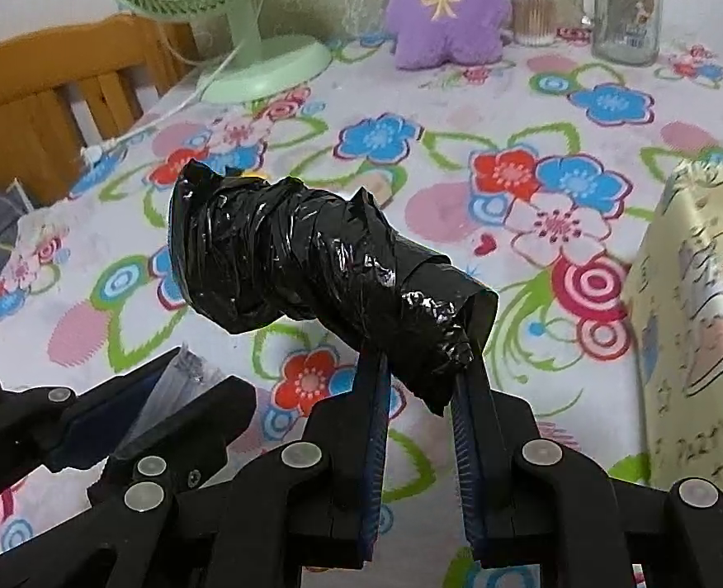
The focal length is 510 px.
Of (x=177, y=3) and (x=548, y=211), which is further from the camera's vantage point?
(x=177, y=3)

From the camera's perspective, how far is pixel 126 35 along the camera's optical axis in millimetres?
634

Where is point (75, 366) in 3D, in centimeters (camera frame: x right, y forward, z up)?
(-19.0, 29.7, -5.3)

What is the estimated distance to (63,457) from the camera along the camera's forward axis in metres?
0.11

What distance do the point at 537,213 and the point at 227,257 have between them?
0.24 metres

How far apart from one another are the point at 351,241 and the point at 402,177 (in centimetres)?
26.9

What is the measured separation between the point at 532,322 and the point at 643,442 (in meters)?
0.09

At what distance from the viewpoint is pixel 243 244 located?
0.432ft

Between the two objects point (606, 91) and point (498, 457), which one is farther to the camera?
point (606, 91)

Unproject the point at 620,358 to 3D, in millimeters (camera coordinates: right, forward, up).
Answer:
(129, 233, -36)

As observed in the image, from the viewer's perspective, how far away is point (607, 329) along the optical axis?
24.7cm

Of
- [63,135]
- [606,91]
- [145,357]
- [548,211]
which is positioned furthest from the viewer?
[63,135]

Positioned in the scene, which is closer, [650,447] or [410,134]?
[650,447]

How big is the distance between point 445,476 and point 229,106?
465mm

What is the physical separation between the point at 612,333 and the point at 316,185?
0.24 metres

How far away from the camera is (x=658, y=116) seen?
0.38m

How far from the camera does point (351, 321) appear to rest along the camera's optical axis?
0.12m

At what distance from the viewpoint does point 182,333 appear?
30.2 centimetres

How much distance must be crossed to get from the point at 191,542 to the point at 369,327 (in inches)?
2.40

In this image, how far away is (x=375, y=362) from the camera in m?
0.11

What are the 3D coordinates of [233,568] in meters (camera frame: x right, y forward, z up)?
(-0.018, 0.060, -0.037)

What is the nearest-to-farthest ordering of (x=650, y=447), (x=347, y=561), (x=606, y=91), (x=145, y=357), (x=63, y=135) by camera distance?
(x=347, y=561) < (x=650, y=447) < (x=145, y=357) < (x=606, y=91) < (x=63, y=135)

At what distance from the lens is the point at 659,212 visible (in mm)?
186
